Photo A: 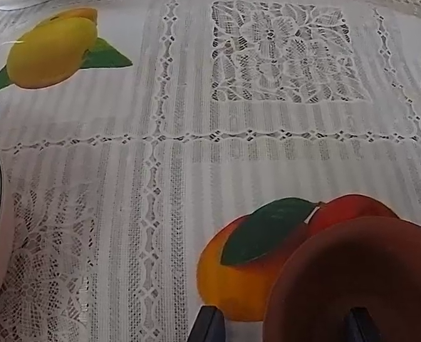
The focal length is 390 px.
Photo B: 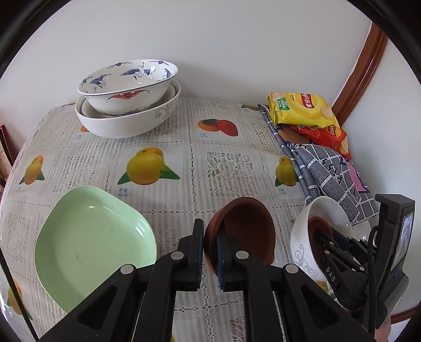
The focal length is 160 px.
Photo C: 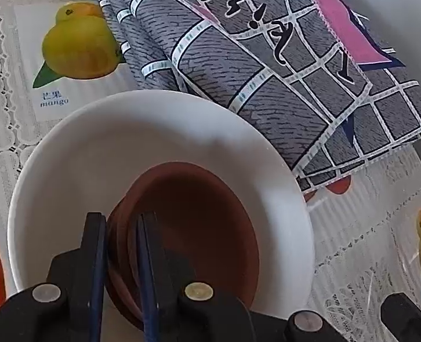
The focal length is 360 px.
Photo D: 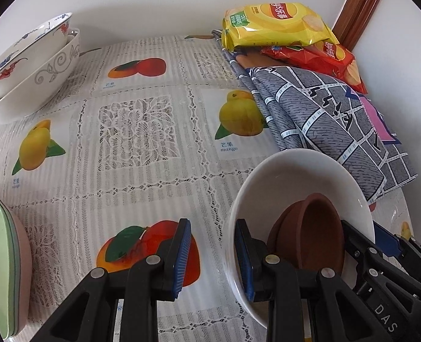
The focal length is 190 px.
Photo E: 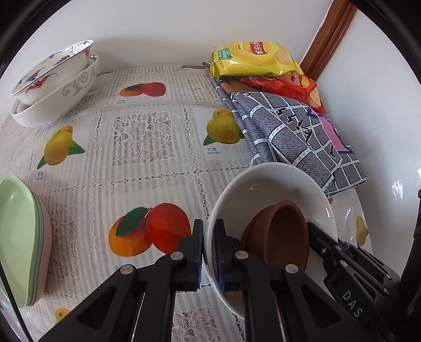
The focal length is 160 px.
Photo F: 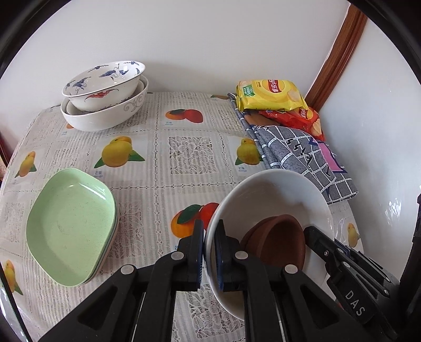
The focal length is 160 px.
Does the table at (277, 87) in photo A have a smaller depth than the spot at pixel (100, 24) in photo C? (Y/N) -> Y
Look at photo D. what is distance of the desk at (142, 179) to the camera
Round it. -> 15 centimetres
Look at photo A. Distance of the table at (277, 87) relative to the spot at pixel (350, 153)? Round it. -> 5 centimetres
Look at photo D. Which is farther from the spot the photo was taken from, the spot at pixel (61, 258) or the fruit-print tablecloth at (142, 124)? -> The fruit-print tablecloth at (142, 124)
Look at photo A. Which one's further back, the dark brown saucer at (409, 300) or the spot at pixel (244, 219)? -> The spot at pixel (244, 219)
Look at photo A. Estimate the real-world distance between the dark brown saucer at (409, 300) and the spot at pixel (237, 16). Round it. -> 18 centimetres
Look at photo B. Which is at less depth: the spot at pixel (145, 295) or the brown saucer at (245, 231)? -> The spot at pixel (145, 295)
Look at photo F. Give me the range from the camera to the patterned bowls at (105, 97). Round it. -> 20 centimetres
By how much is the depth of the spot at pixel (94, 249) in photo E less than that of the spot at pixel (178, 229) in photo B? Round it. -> 7 centimetres
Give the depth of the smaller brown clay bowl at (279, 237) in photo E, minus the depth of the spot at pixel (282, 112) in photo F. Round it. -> -25 centimetres
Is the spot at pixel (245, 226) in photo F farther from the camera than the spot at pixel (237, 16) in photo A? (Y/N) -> N
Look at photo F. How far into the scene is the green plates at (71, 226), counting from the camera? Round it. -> 16 centimetres
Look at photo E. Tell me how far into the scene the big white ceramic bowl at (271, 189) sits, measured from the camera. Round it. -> 13 centimetres
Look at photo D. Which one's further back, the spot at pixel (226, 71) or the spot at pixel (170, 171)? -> The spot at pixel (226, 71)
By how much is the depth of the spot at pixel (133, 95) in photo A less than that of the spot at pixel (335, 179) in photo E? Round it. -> 4 centimetres
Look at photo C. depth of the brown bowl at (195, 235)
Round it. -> 14 centimetres
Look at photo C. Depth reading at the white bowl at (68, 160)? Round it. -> 13 centimetres
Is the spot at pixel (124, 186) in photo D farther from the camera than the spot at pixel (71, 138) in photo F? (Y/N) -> N
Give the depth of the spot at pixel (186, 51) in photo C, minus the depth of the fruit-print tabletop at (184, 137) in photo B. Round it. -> -10 centimetres
